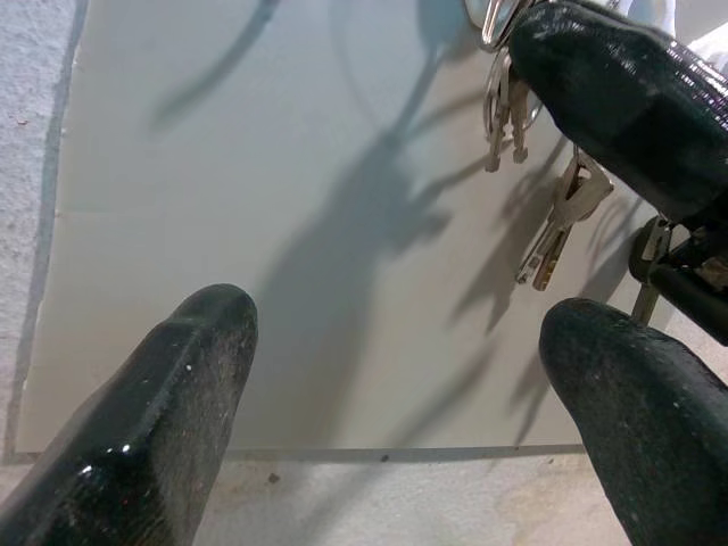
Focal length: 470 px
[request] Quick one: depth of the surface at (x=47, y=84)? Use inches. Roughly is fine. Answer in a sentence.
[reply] In this image, the depth of the surface at (x=47, y=84) is roughly 5 inches.
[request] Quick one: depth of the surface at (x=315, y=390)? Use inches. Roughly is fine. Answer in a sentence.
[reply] In this image, the depth of the surface at (x=315, y=390) is roughly 7 inches.
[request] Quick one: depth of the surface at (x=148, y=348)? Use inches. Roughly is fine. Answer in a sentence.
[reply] In this image, the depth of the surface at (x=148, y=348) is roughly 3 inches.
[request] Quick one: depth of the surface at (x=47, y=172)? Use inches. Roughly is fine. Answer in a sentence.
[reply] In this image, the depth of the surface at (x=47, y=172) is roughly 5 inches.
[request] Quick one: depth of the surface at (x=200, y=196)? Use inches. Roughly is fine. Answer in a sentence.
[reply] In this image, the depth of the surface at (x=200, y=196) is roughly 5 inches.
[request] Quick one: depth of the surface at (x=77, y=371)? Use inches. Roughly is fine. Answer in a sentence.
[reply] In this image, the depth of the surface at (x=77, y=371) is roughly 6 inches.
